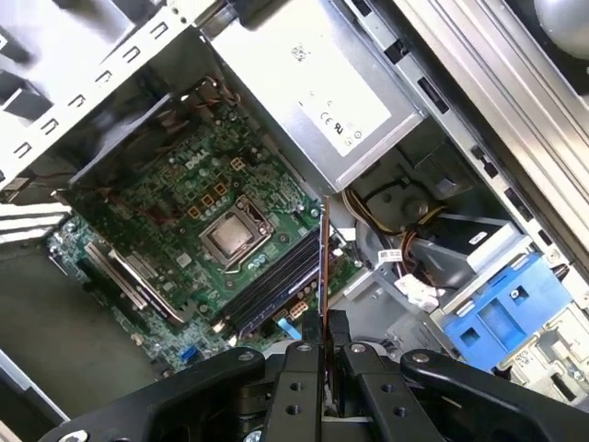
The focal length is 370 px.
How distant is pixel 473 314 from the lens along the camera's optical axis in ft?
0.79

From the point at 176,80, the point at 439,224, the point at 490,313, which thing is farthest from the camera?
the point at 439,224

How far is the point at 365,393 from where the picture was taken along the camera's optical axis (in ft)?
0.30

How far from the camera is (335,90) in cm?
23.8

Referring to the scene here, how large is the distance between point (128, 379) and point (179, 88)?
273 millimetres

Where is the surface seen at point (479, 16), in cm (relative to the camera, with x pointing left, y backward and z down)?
(-19.9, -38.7, -22.5)

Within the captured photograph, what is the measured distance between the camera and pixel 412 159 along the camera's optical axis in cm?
38.8

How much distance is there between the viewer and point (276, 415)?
0.260 ft

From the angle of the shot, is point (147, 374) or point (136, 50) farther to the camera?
point (147, 374)

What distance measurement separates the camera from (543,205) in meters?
0.23

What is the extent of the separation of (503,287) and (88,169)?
0.937ft

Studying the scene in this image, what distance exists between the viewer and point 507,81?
39.3 centimetres

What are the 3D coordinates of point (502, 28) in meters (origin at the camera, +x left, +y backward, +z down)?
(-0.225, -0.389, -0.213)

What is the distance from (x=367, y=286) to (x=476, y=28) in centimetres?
30.5

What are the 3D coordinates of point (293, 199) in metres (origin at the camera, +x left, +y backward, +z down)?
(0.002, -0.385, -0.027)

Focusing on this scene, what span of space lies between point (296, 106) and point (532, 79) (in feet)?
1.03

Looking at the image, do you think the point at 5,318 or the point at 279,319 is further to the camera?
the point at 279,319

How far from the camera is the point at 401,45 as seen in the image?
232mm

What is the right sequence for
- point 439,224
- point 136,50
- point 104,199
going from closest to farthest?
point 136,50 < point 439,224 < point 104,199

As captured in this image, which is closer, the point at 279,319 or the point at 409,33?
the point at 409,33

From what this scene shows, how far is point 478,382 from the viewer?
0.312ft

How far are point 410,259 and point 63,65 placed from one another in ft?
1.35

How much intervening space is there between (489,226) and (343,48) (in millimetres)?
162
